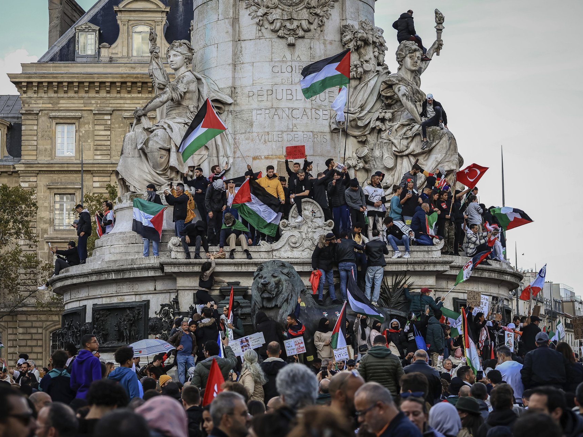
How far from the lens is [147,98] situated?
58.6 m

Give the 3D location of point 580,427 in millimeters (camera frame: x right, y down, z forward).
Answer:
(2374, 1719, 9177)

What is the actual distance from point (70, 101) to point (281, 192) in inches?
1372

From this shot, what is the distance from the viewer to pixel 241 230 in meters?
26.2

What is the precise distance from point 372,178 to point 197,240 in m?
4.56

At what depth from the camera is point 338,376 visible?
9293 millimetres

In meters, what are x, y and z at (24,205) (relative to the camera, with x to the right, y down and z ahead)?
(-12.51, -0.60, 52.68)

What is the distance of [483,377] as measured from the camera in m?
20.0

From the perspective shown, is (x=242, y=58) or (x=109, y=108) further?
(x=109, y=108)

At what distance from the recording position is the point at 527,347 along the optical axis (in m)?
23.9

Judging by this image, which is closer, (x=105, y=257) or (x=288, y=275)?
(x=288, y=275)

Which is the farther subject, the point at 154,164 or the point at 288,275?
the point at 154,164

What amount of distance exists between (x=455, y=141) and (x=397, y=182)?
205 centimetres

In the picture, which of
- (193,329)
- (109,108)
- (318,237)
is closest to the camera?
(193,329)

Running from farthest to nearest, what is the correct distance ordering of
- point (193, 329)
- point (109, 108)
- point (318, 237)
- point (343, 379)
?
point (109, 108)
point (318, 237)
point (193, 329)
point (343, 379)

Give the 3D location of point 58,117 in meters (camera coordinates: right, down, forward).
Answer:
(-12.23, -5.32, 59.02)

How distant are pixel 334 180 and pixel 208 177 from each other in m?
4.11

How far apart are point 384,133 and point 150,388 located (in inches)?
652

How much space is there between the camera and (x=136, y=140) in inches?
1137

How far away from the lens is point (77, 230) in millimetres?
29050

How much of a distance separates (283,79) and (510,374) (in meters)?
15.7

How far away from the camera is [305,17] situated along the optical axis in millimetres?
29279

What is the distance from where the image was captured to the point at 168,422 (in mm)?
7369
